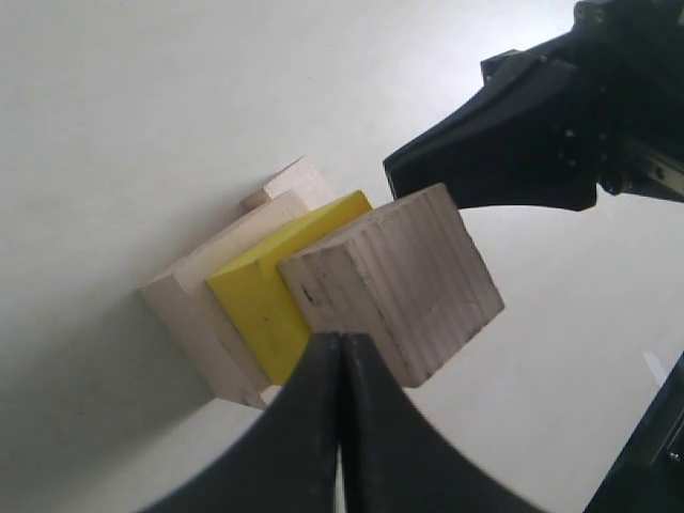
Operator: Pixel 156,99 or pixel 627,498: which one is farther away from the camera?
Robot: The farther one is pixel 627,498.
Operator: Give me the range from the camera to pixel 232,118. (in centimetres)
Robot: 34.9 cm from the camera.
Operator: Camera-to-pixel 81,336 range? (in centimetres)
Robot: It's roughly 28.2 cm from the lens.
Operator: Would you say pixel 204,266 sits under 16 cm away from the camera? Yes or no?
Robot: No.
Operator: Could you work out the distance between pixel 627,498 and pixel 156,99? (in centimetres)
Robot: Around 51.1 cm.
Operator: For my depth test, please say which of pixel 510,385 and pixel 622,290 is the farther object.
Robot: That would be pixel 622,290.
